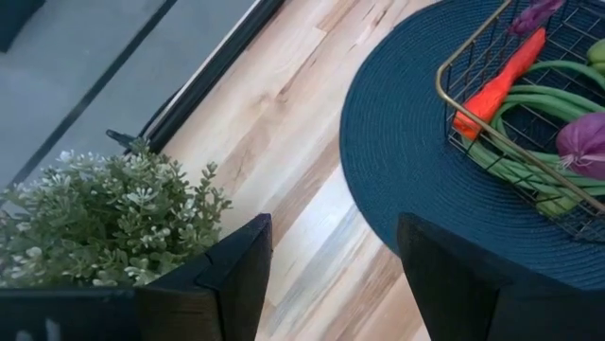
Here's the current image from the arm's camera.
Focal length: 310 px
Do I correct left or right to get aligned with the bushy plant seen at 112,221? Left, no doubt.
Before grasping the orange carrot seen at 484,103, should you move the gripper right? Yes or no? Yes
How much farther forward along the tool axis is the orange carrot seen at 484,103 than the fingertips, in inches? 9 in or so.
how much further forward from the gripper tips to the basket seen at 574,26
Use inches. About 12 in along the axis.
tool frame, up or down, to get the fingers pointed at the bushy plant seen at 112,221 Move the gripper down.
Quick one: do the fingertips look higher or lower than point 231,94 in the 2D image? In the 2D image, the fingertips appear lower than point 231,94.
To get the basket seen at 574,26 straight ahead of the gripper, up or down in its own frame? Go up.
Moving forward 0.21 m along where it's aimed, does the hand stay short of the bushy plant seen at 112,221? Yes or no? No
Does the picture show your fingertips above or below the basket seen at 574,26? In the picture, the fingertips are below the basket seen at 574,26.
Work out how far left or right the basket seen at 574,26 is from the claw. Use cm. Estimate: 31 cm to the right.
